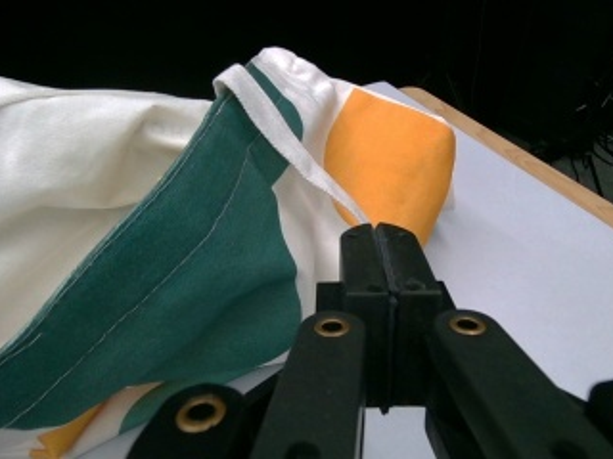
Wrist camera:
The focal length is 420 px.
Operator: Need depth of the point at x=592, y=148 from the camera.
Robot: 5 ft
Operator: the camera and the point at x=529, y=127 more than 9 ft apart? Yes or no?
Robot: No
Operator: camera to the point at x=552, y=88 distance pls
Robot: 4 ft
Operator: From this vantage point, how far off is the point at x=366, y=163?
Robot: 1 ft
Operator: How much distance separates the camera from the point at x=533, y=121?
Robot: 5 ft
